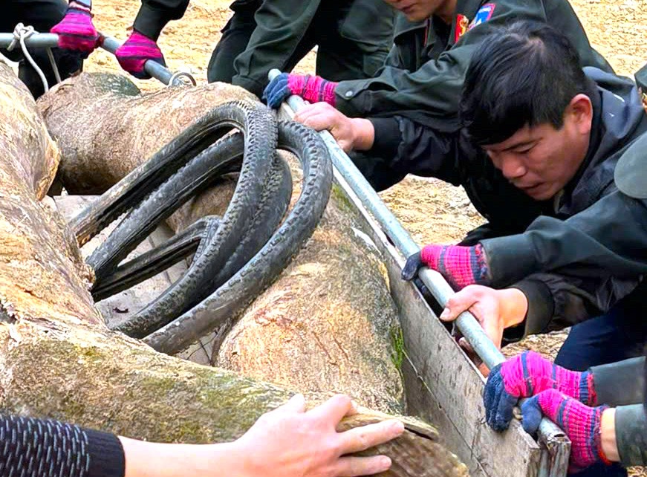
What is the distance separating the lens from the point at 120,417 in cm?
215

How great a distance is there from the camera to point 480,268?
3252 mm

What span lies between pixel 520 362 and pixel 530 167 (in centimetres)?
101

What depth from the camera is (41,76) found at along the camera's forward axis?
500 cm

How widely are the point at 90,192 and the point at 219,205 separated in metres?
1.10

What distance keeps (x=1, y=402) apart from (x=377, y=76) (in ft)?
7.07

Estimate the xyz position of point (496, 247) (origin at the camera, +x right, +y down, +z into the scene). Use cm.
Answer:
(41, 2, 326)

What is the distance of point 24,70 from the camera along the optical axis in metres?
5.36

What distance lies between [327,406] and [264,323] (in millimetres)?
969

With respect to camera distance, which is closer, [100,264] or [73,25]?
[100,264]

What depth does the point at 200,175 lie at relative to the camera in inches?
138

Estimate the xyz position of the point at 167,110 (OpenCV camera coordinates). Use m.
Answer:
(-0.49, -0.41, 4.24)

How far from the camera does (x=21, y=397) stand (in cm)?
226

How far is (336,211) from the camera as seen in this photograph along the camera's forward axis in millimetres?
3300

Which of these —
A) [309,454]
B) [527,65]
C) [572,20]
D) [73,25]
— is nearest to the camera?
[309,454]

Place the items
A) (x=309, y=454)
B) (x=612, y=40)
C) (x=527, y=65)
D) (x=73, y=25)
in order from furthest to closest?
(x=612, y=40)
(x=73, y=25)
(x=527, y=65)
(x=309, y=454)

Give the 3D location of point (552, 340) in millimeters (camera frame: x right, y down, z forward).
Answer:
(793, 355, 4815)

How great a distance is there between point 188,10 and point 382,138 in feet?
17.8

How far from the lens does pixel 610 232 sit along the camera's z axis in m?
3.18

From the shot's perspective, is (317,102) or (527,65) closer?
(527,65)

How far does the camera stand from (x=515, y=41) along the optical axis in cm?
325

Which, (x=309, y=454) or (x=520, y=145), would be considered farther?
(x=520, y=145)

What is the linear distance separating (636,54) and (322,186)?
537 cm
